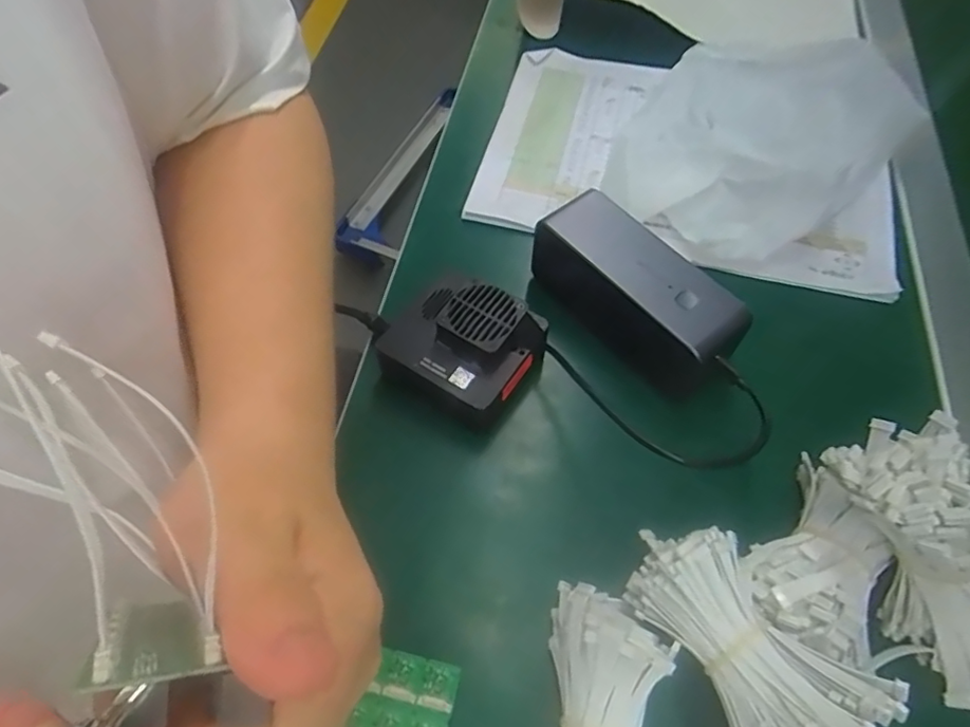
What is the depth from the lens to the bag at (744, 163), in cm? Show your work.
Edge pixels: (861, 39), (683, 238)
Real span across the view ≈ 19.2 cm
Span in the image = √((861 - 683)² + (238 - 39)²) = 267 px
Focal length ≈ 610 px
Depth = focal length · real span / span in the image = 610 · 19.2 / 267 = 43.9 cm
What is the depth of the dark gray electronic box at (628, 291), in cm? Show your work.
Edge pixels: (549, 214), (728, 357)
Real span across the view ≈ 13.7 cm
Span in the image = √((728 - 549)² + (357 - 214)²) = 229 px
Depth = focal length · real span / span in the image = 610 · 13.7 / 229 = 36.5 cm
